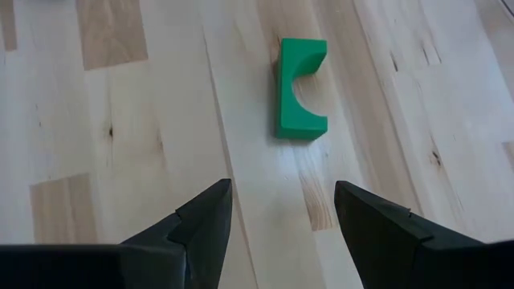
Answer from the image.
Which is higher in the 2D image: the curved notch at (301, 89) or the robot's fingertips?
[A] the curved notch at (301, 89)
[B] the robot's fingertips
A
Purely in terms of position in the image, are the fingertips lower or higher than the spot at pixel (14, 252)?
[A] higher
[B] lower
A
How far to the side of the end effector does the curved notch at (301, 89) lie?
right: 1.8 cm
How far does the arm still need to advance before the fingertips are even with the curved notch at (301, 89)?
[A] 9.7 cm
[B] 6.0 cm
A
